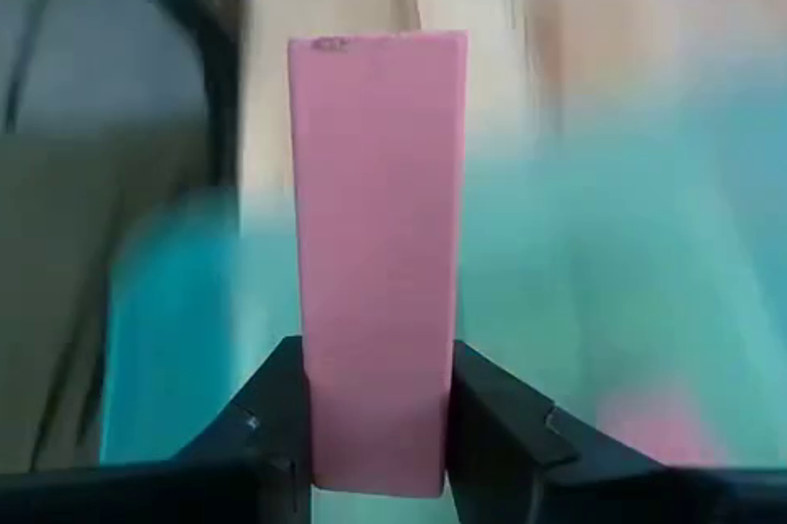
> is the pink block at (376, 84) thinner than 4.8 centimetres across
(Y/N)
Y.
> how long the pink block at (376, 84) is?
Estimated 7.2 centimetres.
